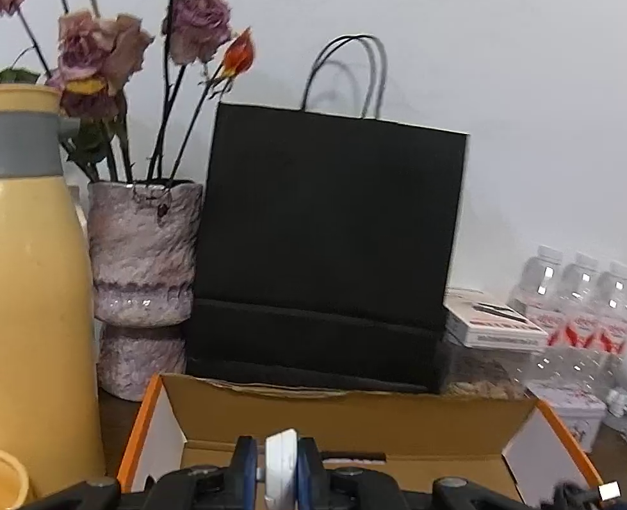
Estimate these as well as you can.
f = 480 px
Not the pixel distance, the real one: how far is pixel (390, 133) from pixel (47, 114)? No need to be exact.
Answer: approximately 31 cm
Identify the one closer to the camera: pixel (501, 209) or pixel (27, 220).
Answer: pixel (27, 220)
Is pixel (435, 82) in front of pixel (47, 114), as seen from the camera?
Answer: no
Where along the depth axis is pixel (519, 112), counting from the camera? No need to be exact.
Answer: approximately 55 cm
